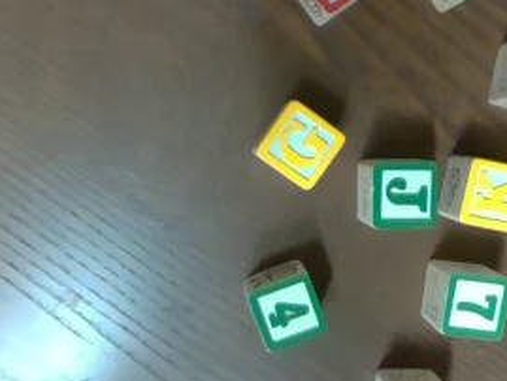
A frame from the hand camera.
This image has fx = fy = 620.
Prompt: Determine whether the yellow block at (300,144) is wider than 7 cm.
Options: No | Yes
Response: No

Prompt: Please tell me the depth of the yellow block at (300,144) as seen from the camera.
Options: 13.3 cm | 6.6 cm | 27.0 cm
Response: 27.0 cm

